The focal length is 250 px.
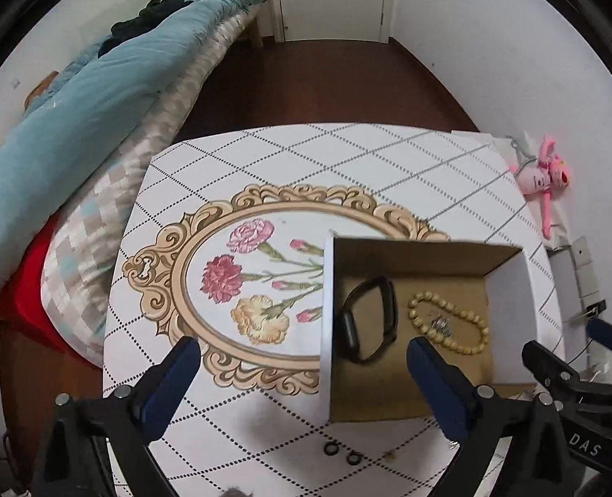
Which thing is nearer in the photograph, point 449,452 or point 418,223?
point 449,452

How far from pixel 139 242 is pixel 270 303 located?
18.3cm

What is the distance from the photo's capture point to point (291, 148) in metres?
0.303

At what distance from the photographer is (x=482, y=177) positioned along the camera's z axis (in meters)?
0.279

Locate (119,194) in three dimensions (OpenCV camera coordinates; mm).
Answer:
(-283, -87, 298)

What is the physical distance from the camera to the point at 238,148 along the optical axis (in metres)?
0.309

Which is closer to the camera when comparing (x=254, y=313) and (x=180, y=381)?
(x=180, y=381)

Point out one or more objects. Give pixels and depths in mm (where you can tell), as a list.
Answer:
- table (259, 159): 297 mm
- black wristband (368, 319): 208 mm
- beige bead bracelet (447, 329)
- open cardboard box (505, 282): 181 mm

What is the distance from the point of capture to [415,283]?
21.9cm

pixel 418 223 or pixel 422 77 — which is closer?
pixel 418 223

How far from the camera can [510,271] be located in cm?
17.5

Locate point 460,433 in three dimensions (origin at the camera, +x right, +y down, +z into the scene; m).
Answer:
(0.050, 0.057, 0.051)

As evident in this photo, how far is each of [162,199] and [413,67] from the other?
6.006 feet

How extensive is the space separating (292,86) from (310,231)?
1.229m

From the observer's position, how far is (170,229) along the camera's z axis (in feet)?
0.852

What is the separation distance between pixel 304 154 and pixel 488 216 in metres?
0.246

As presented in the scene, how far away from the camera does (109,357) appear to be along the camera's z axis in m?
0.195

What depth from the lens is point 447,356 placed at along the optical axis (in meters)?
0.188
